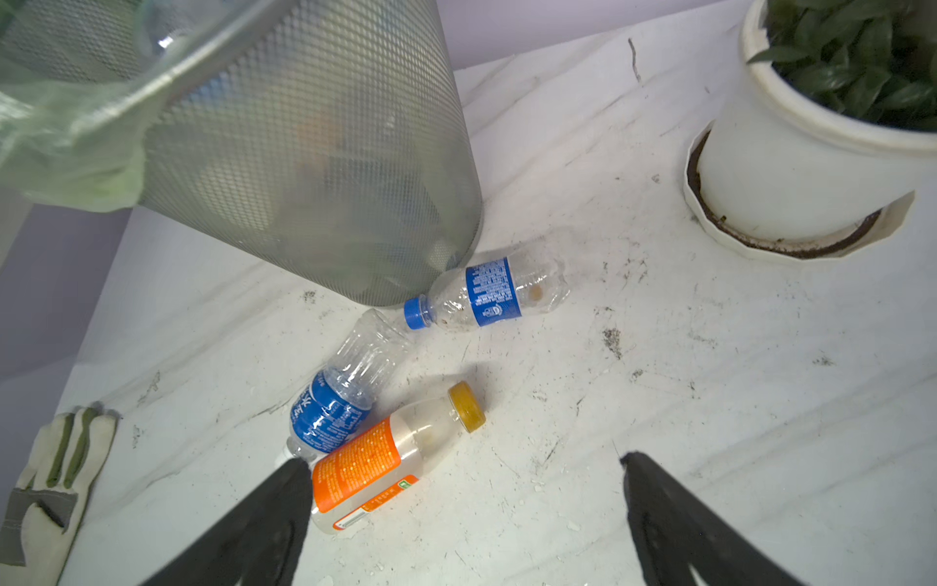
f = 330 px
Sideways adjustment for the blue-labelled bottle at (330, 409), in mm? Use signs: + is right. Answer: -117
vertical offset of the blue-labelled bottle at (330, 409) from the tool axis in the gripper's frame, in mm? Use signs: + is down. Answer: 140
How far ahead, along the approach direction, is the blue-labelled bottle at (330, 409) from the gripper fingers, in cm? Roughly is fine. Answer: 16
